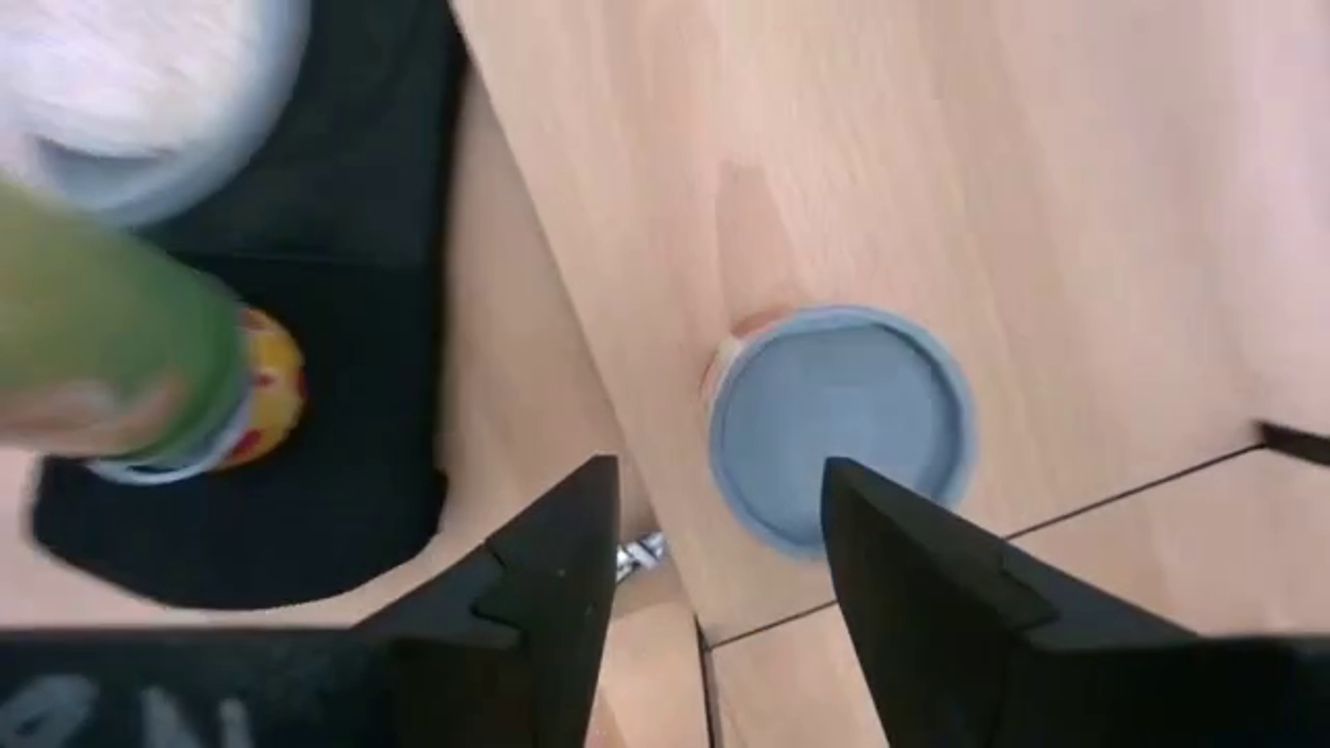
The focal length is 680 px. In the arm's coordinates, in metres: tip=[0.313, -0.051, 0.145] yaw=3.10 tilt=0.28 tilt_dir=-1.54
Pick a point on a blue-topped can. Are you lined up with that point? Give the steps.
Blue-topped can: at (840, 424)
Going straight down, the gripper lands at: (711, 431)
Gap right in the image ≈ 0.031 m
Gap up in the image ≈ 0.001 m
Image right, in the arm's axes = (cos(yaw), sin(yaw)) = (cos(3.10), sin(3.10)) = (-0.999, 0.042)
Image up, in the arm's axes = (-sin(yaw), cos(yaw)) = (-0.042, -0.999)
Move = gap right · image right + gap up · image up = 0.031 · (-0.999, 0.042) + 0.001 · (-0.042, -0.999) = (-0.031, 0.000) m
Goal = tip + move = (0.313, -0.051) + (-0.031, 0.000) = (0.282, -0.051) m
Distance to move = √((-0.031)² + 0.000²) = 0.031 m
Lined up (within 0.02 m)? 0.031 ≥ 0.02, so no
